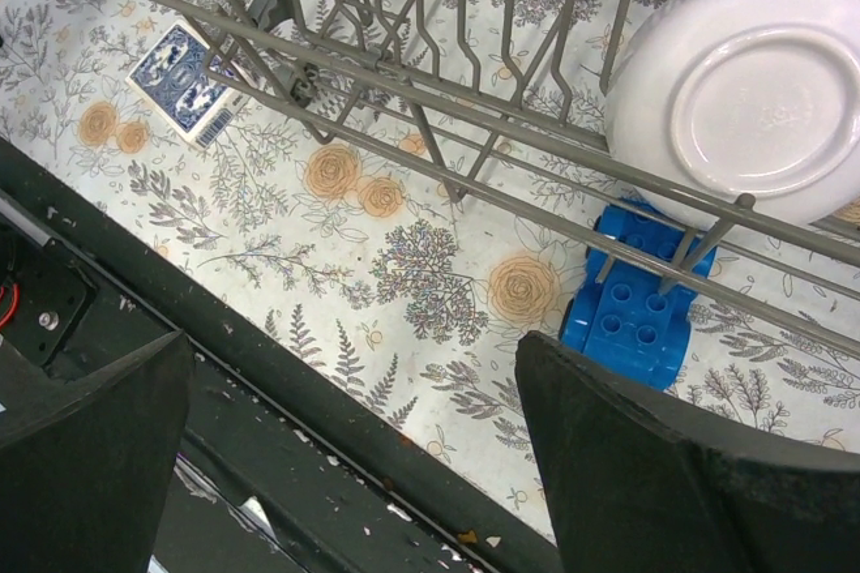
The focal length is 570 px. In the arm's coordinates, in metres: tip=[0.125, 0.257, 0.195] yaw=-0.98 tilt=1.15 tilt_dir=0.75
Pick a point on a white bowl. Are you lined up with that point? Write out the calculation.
White bowl: pixel (756, 102)
Spot straight below the gripper: (464, 385)
Offset right in the picture ≈ 0.126 m
Offset up in the picture ≈ 0.091 m
Picture right, in the arm's axes = (cos(yaw), sin(yaw)) = (cos(-0.98), sin(-0.98)) = (0.557, -0.830)
Picture up, in the arm's axes = (-sin(yaw), cos(yaw)) = (0.830, 0.557)
Move = offset right × picture right + offset up × picture up = 0.126 × (0.557, -0.830) + 0.091 × (0.830, 0.557) = (0.146, -0.054) m
Target = tip + move = (0.125, 0.257) + (0.146, -0.054) = (0.271, 0.203) m
Distance to move = √(0.146² + (-0.054)²) = 0.156 m
Lined up (within 0.02 m)? 0.156 ≥ 0.02, so no
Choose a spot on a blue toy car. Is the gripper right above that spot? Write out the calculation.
Blue toy car: pixel (625, 326)
Spot straight below the gripper: (464, 385)
Offset right in the picture ≈ 0.084 m
Offset up in the picture ≈ 0.024 m
Picture right, in the arm's axes = (cos(yaw), sin(yaw)) = (cos(-0.98), sin(-0.98)) = (0.557, -0.830)
Picture up, in the arm's axes = (-sin(yaw), cos(yaw)) = (0.830, 0.557)
Move = offset right × picture right + offset up × picture up = 0.084 × (0.557, -0.830) + 0.024 × (0.830, 0.557) = (0.067, -0.056) m
Target = tip + move = (0.125, 0.257) + (0.067, -0.056) = (0.192, 0.201) m
Distance to move = √(0.067² + (-0.056)²) = 0.087 m
Lined up (within 0.02 m)? 0.087 ≥ 0.02, so no
